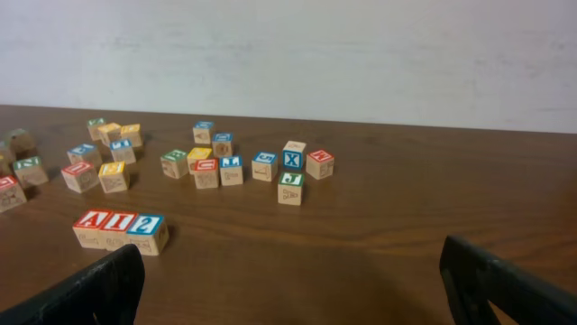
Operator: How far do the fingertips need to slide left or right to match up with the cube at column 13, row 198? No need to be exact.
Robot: The side offset from the fingertips to the cube at column 13, row 198 works out to 35 centimetres to the left.
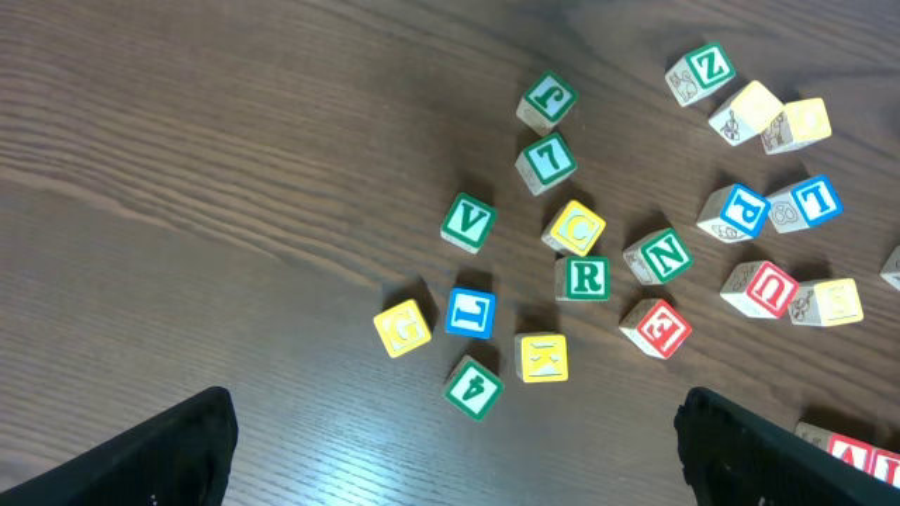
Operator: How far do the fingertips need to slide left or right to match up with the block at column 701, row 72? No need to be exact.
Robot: The side offset from the fingertips to the block at column 701, row 72 works out to 18 centimetres to the right.
